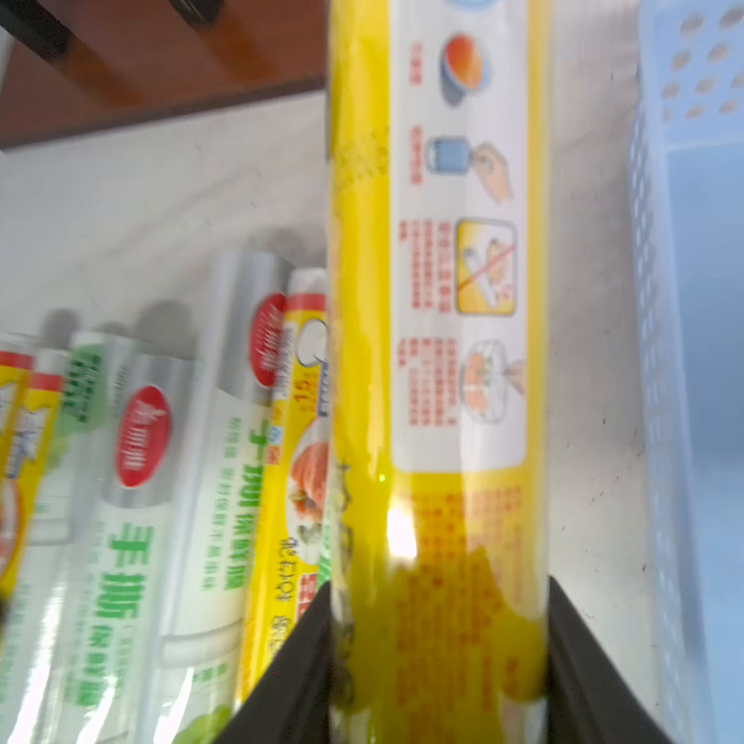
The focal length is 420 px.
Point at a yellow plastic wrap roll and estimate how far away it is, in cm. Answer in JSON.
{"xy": [439, 70], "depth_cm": 6.4}
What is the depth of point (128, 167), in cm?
34.7
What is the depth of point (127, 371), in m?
0.25
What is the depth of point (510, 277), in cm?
6.7
